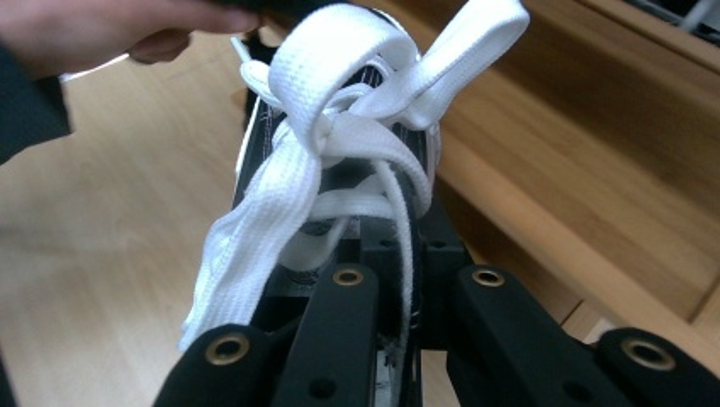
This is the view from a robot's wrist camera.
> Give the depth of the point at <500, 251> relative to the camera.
37.7 cm.
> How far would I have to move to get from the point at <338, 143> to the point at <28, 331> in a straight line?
40.2 cm.
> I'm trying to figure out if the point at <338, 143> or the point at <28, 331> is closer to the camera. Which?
The point at <338, 143>.
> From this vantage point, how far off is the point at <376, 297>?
6.8 cm.
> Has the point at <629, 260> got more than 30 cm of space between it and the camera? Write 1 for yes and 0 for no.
0
